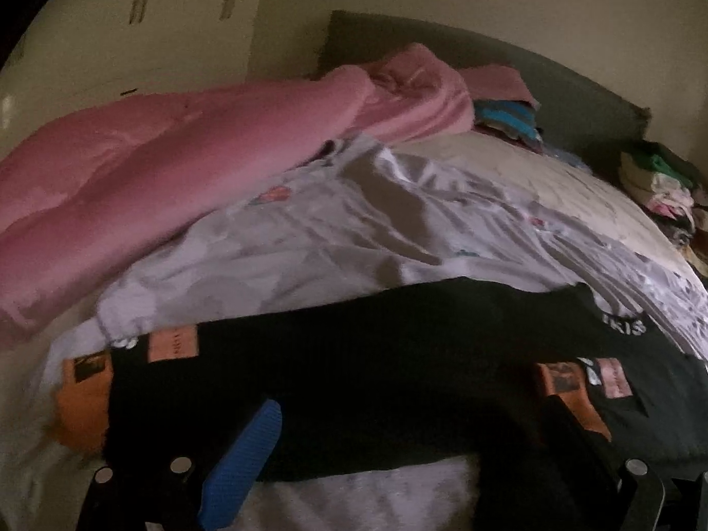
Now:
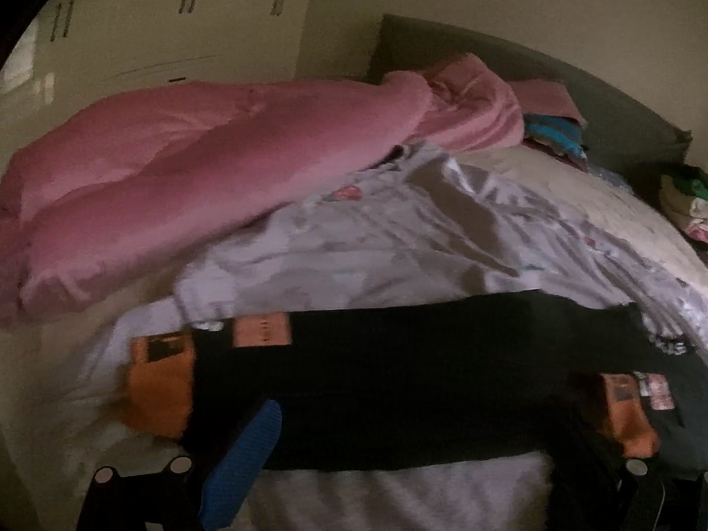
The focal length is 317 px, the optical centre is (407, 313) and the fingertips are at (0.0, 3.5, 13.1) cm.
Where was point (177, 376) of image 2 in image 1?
[98, 395]
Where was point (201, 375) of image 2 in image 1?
[117, 392]
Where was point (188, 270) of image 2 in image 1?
[111, 290]
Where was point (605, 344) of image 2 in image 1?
[553, 329]
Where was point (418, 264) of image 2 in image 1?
[332, 261]
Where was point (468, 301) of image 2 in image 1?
[382, 296]
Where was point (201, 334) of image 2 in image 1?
[118, 352]
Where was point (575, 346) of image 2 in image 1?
[517, 334]
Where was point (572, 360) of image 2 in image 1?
[516, 349]
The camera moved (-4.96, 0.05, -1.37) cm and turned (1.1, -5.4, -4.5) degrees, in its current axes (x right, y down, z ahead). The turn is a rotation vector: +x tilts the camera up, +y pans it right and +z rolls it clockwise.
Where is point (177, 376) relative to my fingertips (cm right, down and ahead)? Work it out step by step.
Match in image 1: (98, 395)
Lens distortion: too large to triangulate
Depth by eye ≈ 16.2 cm
Right of the camera ≈ -14.8 cm
Down from the camera ≈ 4.1 cm
Offset = (right, down, depth) - fingertips = (-14.8, 4.1, 16.2) - (0.0, 3.5, 13.1) = (-14.8, 0.6, 3.1) cm
If I closed now, would that point be between the fingertips? no
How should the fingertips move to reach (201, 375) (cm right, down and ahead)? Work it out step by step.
Match in image 1: (117, 392)
Lens distortion: too large to triangulate
Depth by eye ≈ 17.1 cm
Right of the camera ≈ -13.4 cm
Down from the camera ≈ 4.0 cm
Offset = (right, down, depth) - fingertips = (-13.4, 4.0, 17.1) - (0.0, 3.5, 13.1) = (-13.4, 0.5, 4.0) cm
If I closed now, would that point be between the fingertips? no
